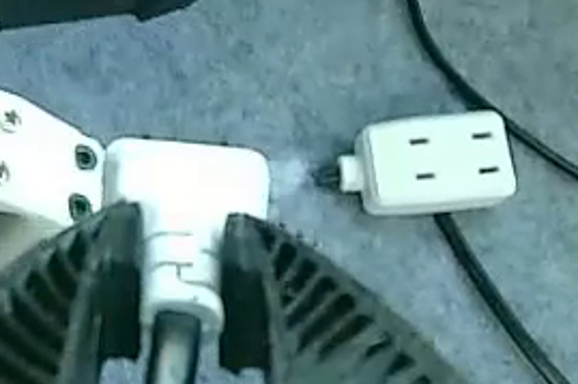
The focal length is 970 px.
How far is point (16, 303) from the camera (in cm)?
10.5
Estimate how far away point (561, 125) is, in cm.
35.0
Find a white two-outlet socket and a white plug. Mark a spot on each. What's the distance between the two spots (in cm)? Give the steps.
White two-outlet socket: at (432, 164), depth ≈ 31.4 cm
White plug: at (183, 185), depth ≈ 13.5 cm
Offset in the image plane ≈ 7.1 cm
Depth offset = 31.4 - 13.5 = 17.9 cm
Total distance = sqrt(offset in the image plane^2 + depth offset^2) = sqrt(7.1^2 + 17.9^2) = 19.3 cm
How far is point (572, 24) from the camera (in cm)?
36.4
